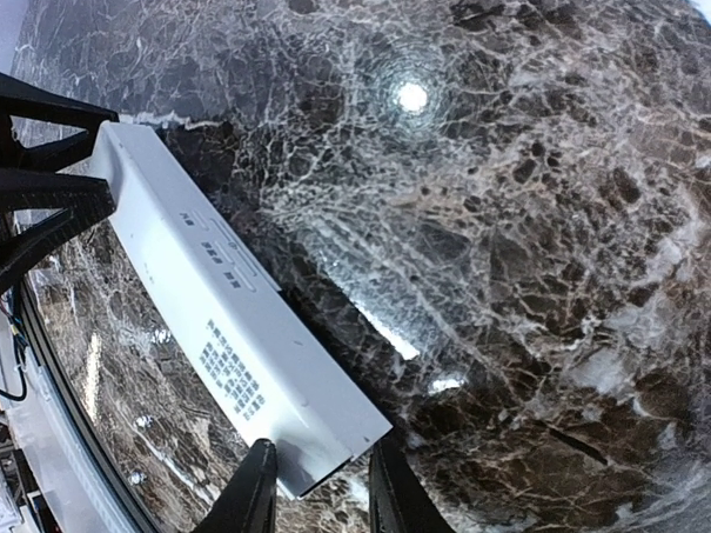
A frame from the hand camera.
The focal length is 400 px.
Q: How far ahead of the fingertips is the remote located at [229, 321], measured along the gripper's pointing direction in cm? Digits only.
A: 2.0
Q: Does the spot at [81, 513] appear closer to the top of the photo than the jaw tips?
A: no
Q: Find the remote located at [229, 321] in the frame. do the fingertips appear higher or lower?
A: lower
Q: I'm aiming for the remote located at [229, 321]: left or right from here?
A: left
